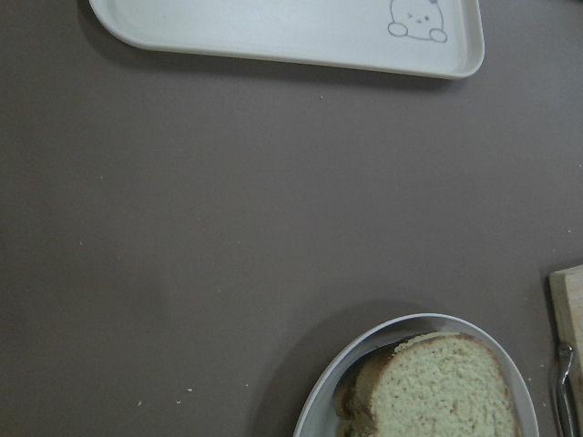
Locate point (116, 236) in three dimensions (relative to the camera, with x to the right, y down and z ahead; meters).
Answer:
(-0.083, 0.007, 0.201)

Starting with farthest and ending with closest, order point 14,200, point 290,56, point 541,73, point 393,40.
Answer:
point 541,73 → point 393,40 → point 290,56 → point 14,200

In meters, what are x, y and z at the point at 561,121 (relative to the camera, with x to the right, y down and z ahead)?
(0.197, -0.073, 0.308)

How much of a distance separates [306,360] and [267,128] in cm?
12.7

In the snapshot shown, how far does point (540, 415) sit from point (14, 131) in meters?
0.360

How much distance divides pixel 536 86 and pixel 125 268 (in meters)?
0.299

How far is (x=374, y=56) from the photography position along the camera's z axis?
0.260 meters

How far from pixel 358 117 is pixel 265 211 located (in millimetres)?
82

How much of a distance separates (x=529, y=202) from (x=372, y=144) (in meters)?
0.127

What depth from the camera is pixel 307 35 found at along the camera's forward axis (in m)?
0.246

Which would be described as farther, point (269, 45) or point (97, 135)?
point (269, 45)

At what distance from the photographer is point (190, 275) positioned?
8.29 inches

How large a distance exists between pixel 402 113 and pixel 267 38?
0.306 feet

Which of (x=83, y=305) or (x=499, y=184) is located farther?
(x=499, y=184)

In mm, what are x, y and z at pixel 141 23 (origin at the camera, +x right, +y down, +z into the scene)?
(-76, -100, 214)

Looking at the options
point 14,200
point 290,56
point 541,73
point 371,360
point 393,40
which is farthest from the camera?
point 541,73

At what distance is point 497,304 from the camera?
0.914 ft

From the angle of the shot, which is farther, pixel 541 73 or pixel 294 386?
pixel 541 73

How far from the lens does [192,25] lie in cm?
22.3

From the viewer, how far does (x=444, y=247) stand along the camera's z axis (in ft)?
0.870

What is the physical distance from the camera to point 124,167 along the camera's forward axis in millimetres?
205

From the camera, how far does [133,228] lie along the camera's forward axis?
20.4 cm

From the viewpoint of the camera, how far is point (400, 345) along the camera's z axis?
0.711ft
